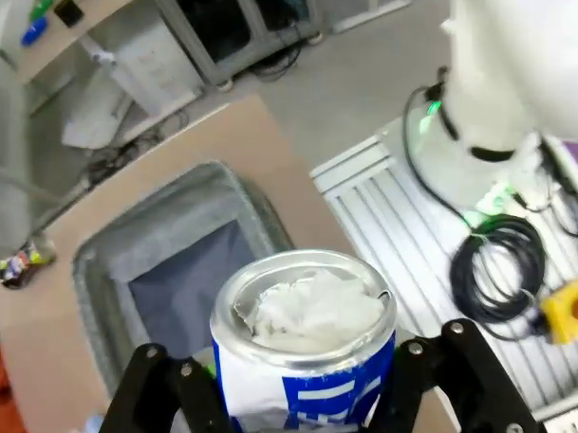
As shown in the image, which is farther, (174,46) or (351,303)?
(174,46)

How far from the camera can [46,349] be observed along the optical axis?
0.396 meters

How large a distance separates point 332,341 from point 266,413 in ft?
0.092

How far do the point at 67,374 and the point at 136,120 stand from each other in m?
1.509

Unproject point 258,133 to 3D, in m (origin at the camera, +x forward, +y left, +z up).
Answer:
(0.425, 0.038, 0.105)

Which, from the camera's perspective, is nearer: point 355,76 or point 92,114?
point 355,76

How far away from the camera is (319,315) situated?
0.098m

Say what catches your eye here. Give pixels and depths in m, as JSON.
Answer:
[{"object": "blue-and-white can", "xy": [304, 338], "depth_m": 0.091}]

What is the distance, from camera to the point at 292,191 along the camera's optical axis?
1.284 feet

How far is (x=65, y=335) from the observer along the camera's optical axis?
0.395 m

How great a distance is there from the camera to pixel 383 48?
144.5cm

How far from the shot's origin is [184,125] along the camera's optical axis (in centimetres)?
153.6

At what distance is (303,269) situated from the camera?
0.115 meters

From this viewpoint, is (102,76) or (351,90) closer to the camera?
(351,90)

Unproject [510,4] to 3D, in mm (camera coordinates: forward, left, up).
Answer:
(166, -150, 145)

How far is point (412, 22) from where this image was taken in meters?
1.471

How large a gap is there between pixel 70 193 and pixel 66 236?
1.413 m
